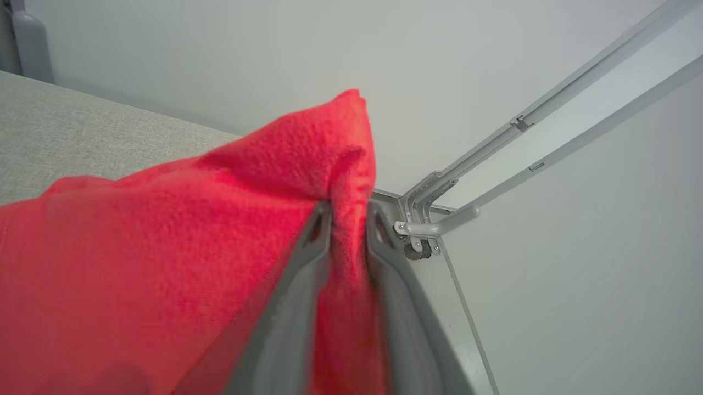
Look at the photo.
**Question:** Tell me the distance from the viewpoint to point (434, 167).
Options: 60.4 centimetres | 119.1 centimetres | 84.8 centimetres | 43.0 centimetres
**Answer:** 84.8 centimetres

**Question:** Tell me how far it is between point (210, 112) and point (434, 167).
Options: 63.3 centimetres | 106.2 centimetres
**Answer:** 63.3 centimetres

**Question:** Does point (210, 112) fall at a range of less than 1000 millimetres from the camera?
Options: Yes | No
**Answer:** Yes

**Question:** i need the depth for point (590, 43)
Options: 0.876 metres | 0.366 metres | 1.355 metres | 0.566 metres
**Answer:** 0.566 metres

